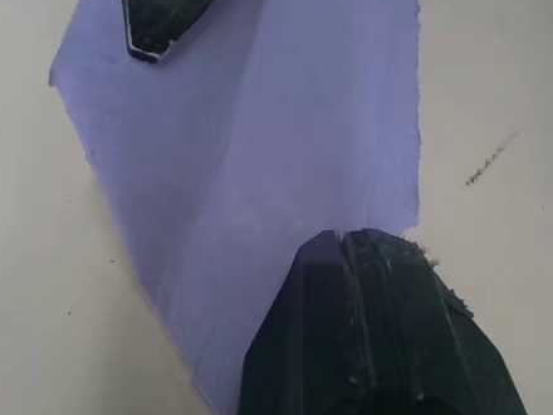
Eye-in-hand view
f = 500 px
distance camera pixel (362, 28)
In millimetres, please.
About 127 mm
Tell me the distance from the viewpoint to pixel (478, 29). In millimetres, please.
About 136 mm
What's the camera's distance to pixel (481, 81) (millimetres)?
About 127 mm
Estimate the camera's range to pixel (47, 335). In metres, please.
About 0.101 m
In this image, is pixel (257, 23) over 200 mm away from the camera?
No
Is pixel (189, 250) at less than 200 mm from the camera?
Yes
